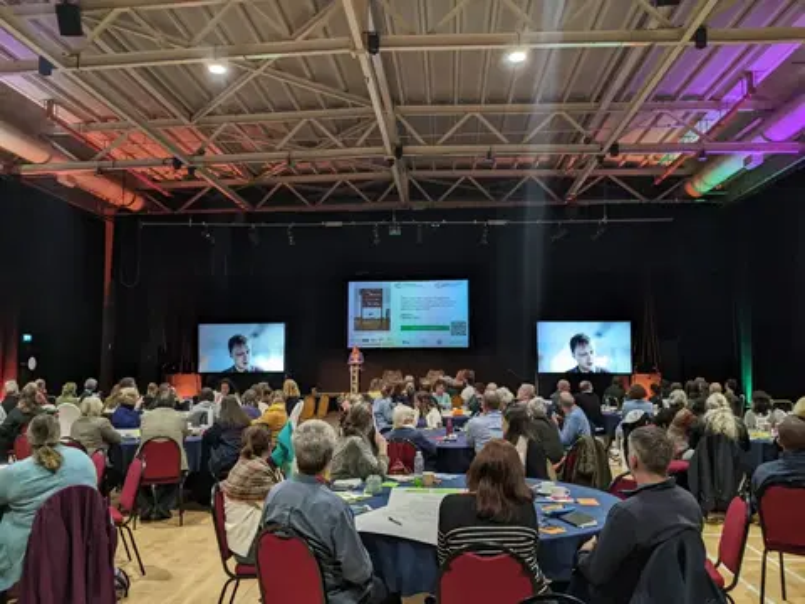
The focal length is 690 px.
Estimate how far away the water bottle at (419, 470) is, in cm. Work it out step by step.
Edge pixels: (419, 450), (419, 485)
Real size ≈ 25.4 cm
Size in the image = 485 − 450 = 35 px
Distance = focal length × real size / size in the image = 690 × 25.4 / 35 = 500.7 cm
